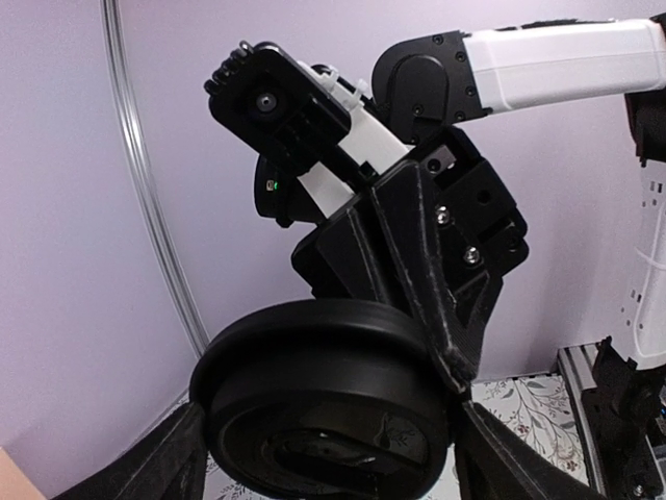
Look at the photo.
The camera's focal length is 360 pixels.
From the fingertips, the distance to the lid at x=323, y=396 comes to 2.9cm.
